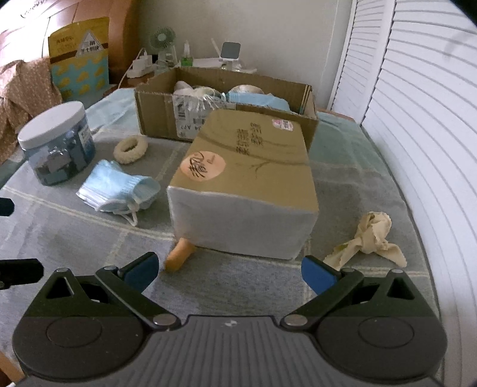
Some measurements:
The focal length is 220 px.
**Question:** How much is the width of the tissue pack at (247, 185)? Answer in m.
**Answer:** Approx. 0.09 metres

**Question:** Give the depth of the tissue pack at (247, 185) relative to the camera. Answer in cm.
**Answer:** Approx. 13 centimetres

